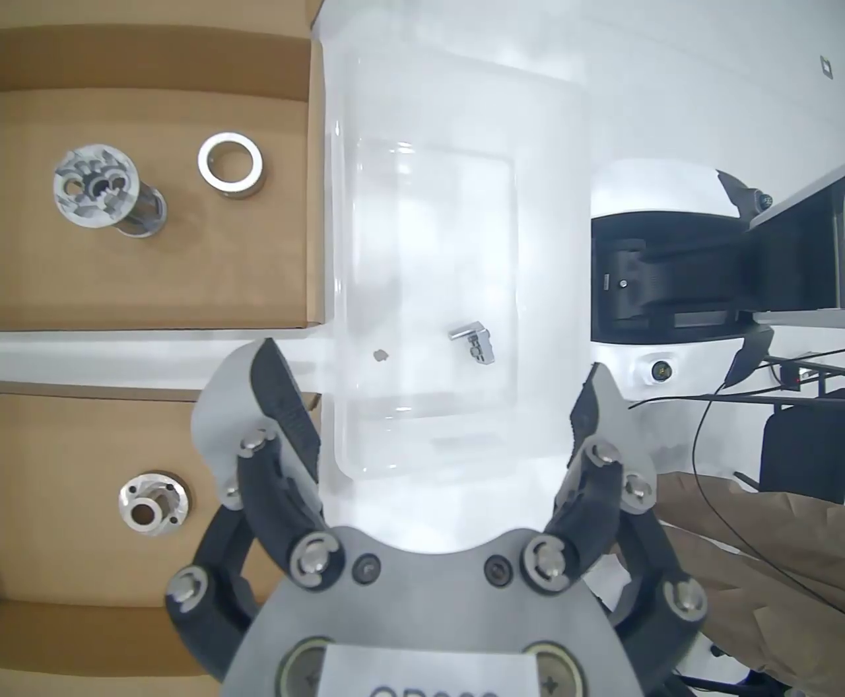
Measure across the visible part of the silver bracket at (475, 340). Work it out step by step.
Physical size ≈ 4.5 cm
Endpoints: (460, 327), (493, 354)
Apparent size = √((493 - 460)² + (354 - 327)²) = 43 px
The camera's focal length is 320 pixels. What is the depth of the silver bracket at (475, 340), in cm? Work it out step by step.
Distance from the camera = focal length × physical size / apparent size = 320 × 4.5 / 43 = 33.5 cm
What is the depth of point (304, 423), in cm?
10.3
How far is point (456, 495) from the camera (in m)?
0.340
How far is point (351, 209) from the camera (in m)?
0.299
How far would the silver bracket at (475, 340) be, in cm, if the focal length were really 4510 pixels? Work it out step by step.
Distance from the camera = focal length × physical size / apparent size = 4510 × 4.5 / 43 = 472.0 cm
